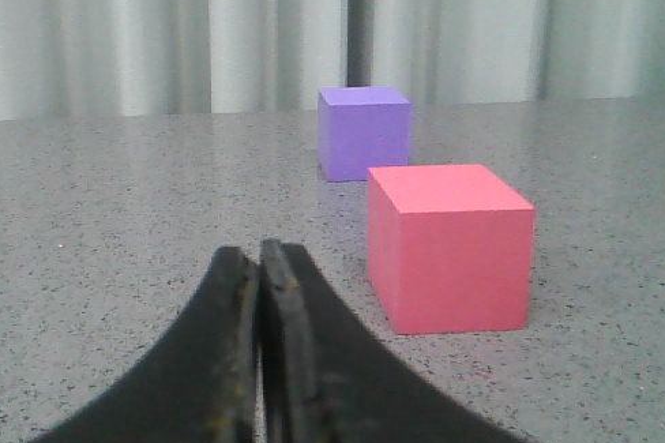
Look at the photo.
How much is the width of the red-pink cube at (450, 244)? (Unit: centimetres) 8.0 centimetres.
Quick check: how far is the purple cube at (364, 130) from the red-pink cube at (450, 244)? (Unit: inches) 8.1 inches.
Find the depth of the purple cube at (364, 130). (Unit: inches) 19.6 inches.
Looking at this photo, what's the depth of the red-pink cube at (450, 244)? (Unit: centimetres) 29.7 centimetres.
